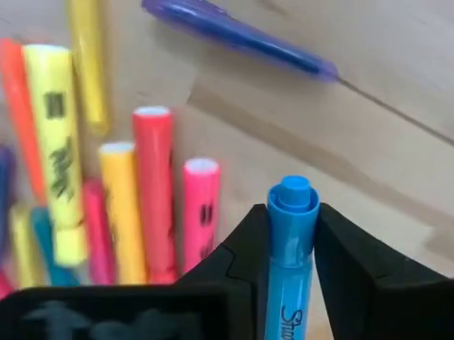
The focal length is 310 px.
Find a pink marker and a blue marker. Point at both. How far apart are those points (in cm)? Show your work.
Pink marker: pixel (202, 169), depth: about 15.6 cm
Blue marker: pixel (292, 204), depth: about 9.3 cm
Offset across the image: about 4.1 cm
Depth offset = 15.6 - 9.3 = 6.3 cm
Total distance = sqrt(offset across the image^2 + depth offset^2) = sqrt(4.1^2 + 6.3^2) = 7.5 cm
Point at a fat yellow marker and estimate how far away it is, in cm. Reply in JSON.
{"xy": [96, 95], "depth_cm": 14.8}
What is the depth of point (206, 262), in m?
0.067
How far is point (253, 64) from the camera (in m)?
0.147
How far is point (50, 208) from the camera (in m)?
0.168
